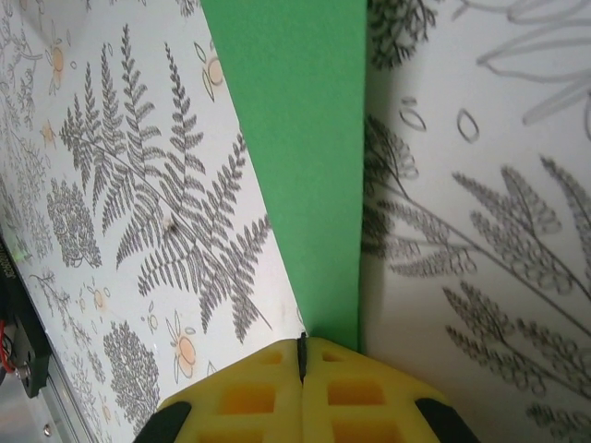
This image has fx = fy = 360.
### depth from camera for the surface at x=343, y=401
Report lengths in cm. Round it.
7 centimeters.

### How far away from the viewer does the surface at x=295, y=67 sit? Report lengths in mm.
74 millimeters.

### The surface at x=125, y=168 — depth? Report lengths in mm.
148 millimeters.

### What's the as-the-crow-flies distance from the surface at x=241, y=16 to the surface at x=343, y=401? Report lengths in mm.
83 millimeters.

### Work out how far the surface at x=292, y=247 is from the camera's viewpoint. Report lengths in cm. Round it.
9 centimeters.

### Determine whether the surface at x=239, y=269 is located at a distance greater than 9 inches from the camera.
No.

